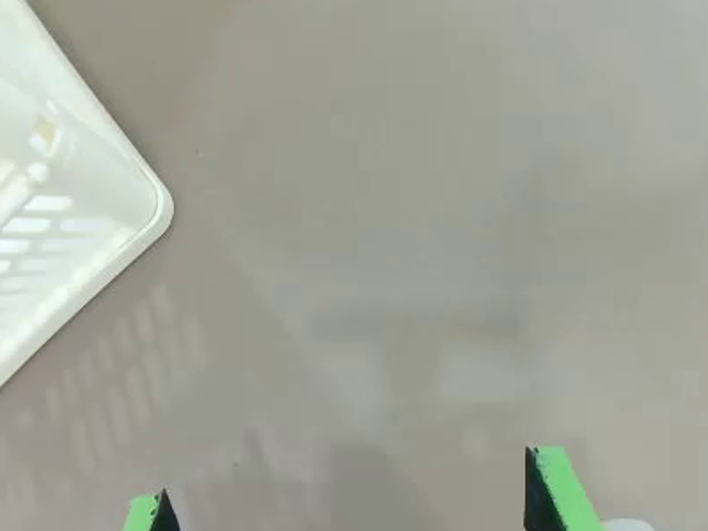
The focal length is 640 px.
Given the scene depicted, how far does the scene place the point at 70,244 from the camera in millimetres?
190

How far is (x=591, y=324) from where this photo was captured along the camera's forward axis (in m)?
0.213

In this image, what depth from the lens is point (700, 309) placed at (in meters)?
0.210

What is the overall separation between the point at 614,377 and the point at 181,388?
0.151 m

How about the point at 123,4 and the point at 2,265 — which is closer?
the point at 2,265

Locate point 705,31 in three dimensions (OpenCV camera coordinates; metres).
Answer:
(0.147, -0.098, 0.229)

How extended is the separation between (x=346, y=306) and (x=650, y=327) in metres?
0.108

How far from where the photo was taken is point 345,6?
24.1cm

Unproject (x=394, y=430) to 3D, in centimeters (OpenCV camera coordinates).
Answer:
(1.4, 5.6, 21.2)

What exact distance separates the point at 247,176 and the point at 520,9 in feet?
0.409

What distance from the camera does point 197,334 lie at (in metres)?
0.220

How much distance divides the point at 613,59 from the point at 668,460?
15.0 centimetres

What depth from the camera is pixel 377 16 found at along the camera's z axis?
0.240 m

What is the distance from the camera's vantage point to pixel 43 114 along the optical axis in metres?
0.144

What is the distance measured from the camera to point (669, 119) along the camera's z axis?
223 millimetres

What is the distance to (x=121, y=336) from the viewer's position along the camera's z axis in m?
0.220

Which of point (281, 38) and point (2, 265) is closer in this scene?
point (2, 265)

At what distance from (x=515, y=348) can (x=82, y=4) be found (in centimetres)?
22.6

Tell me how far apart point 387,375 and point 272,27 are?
0.462 ft

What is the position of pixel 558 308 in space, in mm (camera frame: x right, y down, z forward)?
(71, 14, 215)
